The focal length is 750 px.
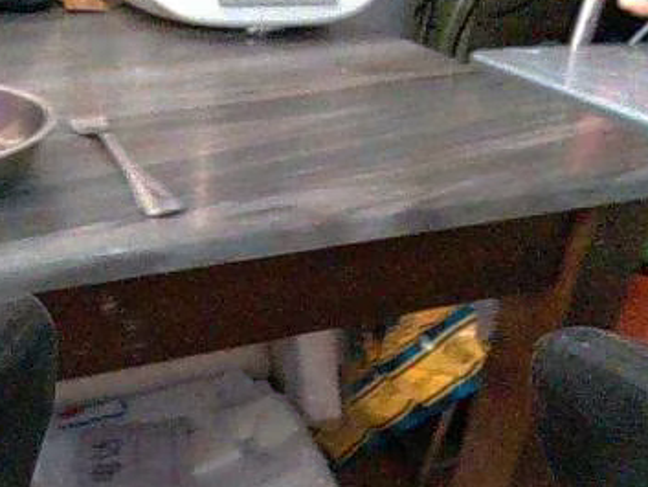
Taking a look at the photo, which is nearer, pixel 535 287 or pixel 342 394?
pixel 535 287

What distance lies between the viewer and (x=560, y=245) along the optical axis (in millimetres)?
509

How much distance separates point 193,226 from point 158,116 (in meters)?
0.166

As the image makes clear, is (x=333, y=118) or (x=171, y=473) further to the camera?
(x=171, y=473)

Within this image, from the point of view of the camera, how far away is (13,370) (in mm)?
81

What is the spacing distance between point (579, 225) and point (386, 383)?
457mm

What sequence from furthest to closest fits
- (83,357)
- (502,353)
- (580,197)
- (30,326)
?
(502,353), (580,197), (83,357), (30,326)

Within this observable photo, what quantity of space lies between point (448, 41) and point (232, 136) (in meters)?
0.619

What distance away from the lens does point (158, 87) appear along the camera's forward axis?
0.564 meters

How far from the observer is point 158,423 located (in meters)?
0.864

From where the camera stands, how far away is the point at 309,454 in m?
0.848

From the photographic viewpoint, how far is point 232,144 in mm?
464

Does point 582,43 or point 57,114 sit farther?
point 582,43

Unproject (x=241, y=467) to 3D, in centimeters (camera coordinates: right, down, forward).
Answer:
(-9.3, 25.2, 82.1)

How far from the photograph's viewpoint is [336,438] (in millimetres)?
1001

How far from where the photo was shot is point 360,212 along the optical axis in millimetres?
391

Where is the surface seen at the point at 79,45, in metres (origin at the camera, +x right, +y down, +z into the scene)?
(-0.221, -0.179, 0.664)

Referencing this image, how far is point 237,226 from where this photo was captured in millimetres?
365

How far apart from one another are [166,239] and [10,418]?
0.272 meters

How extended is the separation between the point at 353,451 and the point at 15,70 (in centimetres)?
66.8

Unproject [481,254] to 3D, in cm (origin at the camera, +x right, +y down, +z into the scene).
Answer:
(9.4, 0.7, 46.3)

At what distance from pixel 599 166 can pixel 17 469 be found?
0.448 meters

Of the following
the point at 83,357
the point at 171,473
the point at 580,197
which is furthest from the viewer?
the point at 171,473
